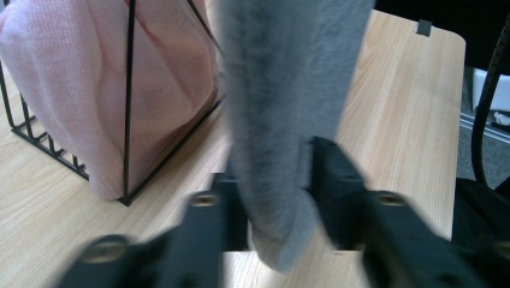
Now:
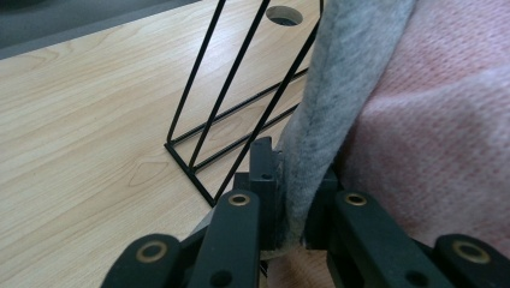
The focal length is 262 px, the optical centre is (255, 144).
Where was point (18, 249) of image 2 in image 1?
out of view
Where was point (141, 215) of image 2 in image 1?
out of view
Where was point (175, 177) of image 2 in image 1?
[24, 149]
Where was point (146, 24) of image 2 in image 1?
out of view
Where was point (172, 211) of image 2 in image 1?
[24, 170]
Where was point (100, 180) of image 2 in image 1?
out of view
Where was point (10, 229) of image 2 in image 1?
out of view
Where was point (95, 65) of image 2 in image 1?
out of view
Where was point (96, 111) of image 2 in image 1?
out of view
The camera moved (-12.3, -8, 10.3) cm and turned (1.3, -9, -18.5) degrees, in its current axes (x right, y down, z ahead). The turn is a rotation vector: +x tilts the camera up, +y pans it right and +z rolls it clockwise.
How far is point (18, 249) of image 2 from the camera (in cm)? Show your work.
Match in image 1: out of view, so can't triangulate
Depth by eye ≈ 15.4 cm
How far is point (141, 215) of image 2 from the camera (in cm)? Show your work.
Match in image 1: out of view, so can't triangulate
Depth by eye ≈ 17.3 cm
